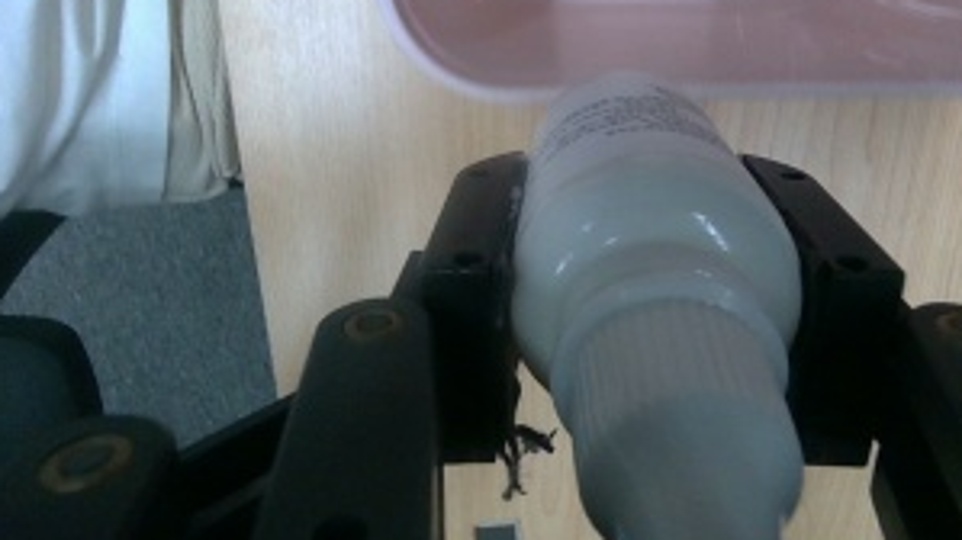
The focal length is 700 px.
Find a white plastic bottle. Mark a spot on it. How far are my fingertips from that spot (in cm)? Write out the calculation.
Where the fingertips would meet: pixel (614, 223), depth ~ 11.2 cm
White plastic bottle: pixel (657, 297), depth ~ 6.7 cm
Forward = object depth - fingertip depth = 6.7 - 11.2 = -4.5 cm
Right of the fingertips ~ 0.1 cm
Down from the fingertips ~ 0.4 cm
Distance = sqrt(forward**2 + right**2 + down**2) = sqrt((-4.5)**2 + 0.1**2 + 0.4**2) = 4.5 cm
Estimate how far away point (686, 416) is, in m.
0.06
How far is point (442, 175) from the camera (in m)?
0.28
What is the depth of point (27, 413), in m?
0.29
